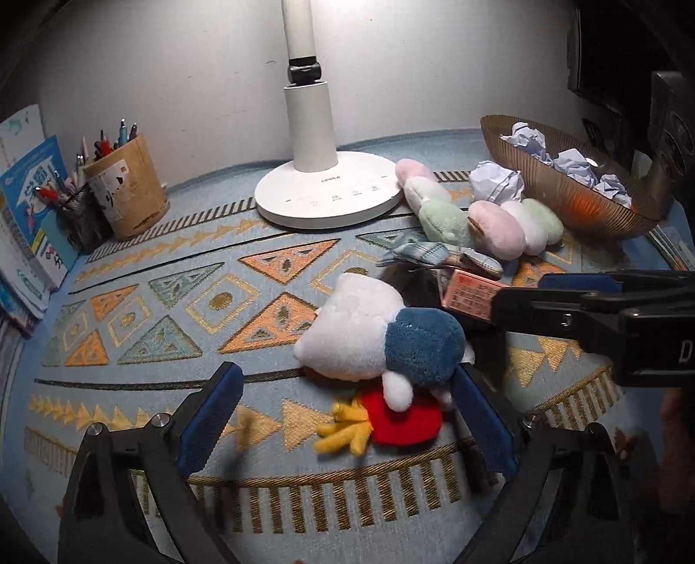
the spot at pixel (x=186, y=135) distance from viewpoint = 10.7 inches.
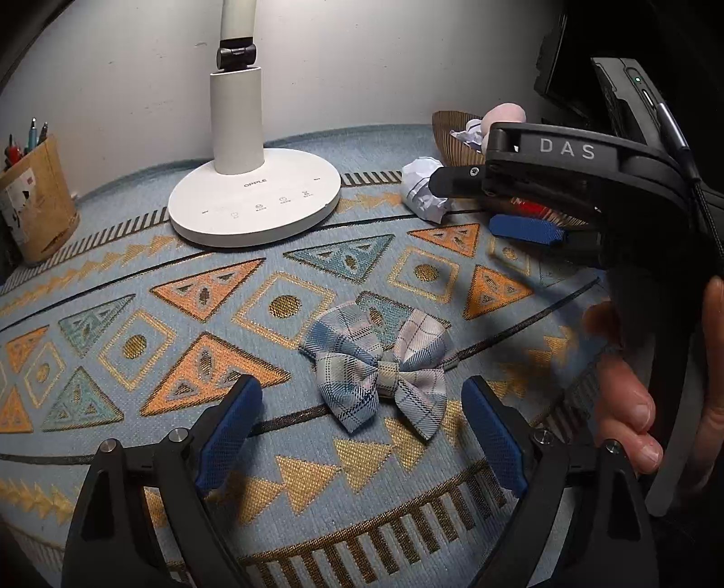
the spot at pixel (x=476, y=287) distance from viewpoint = 7.5 inches.
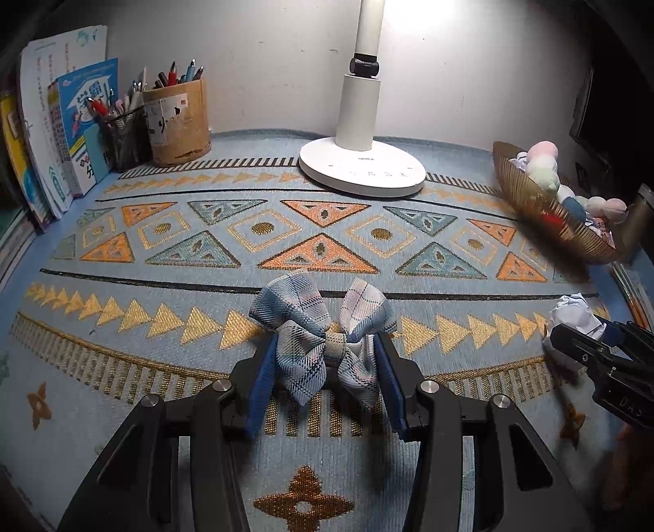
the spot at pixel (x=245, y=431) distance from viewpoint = 2.4 inches.
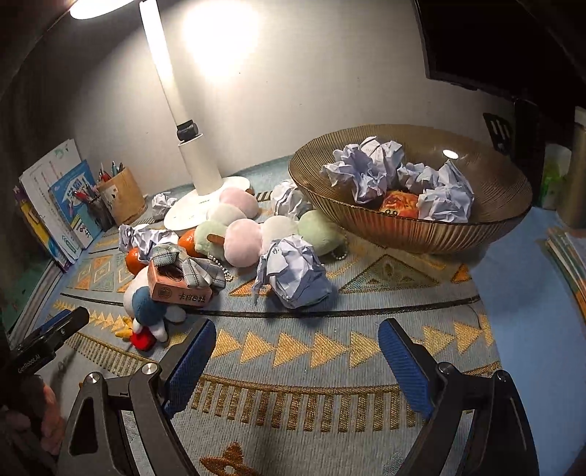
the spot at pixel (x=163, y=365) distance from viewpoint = 2.8 inches.
